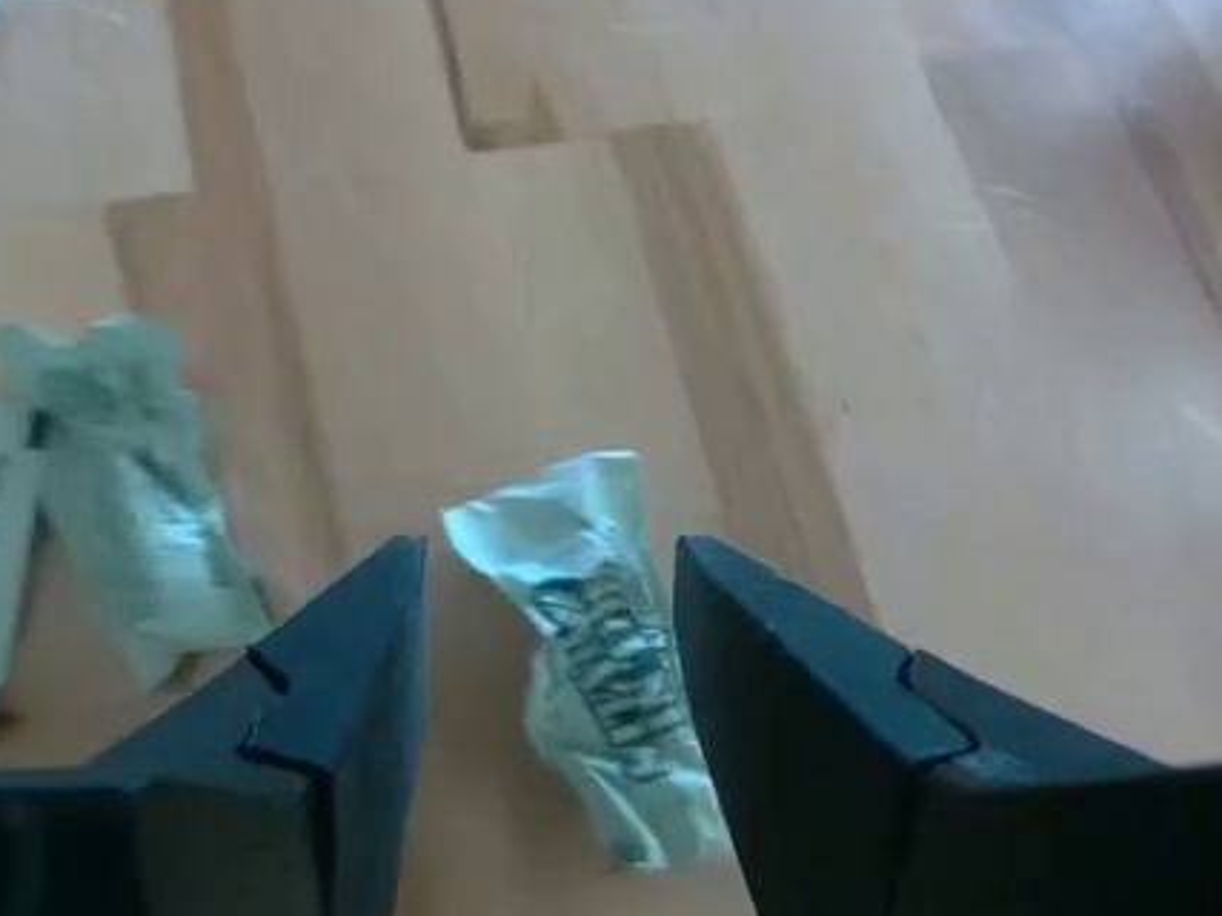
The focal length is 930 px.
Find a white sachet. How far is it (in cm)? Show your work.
Location: (550, 533)
Edge pixels: (538, 477), (630, 867)
Size in the image = √((630 - 538)² + (867 - 477)²) = 401 px
Real size ≈ 5.1 cm
Distance from the camera = focal length × real size / size in the image = 930 × 5.1 / 401 = 11.8 cm
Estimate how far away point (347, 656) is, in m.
0.074
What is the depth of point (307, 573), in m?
0.129
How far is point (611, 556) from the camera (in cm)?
12.7
